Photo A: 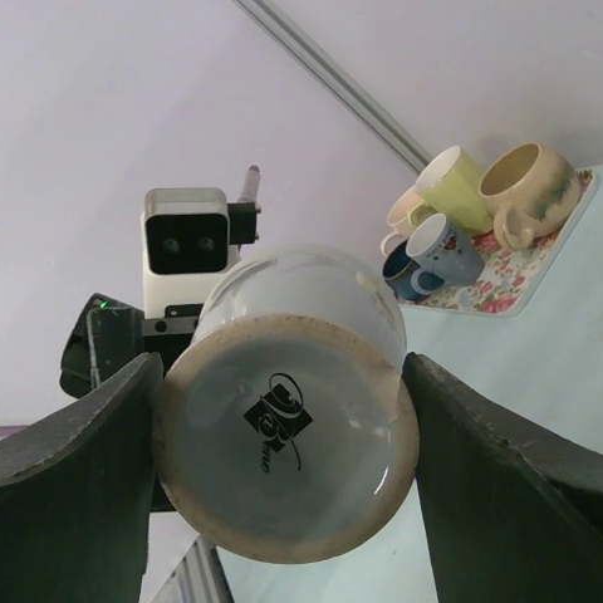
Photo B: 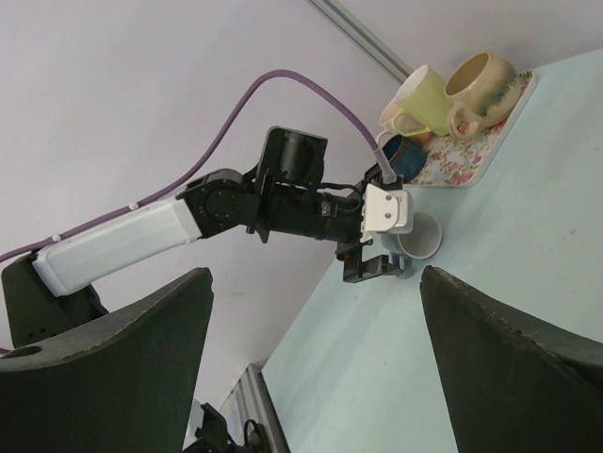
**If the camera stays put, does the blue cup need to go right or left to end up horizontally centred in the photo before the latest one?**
Left

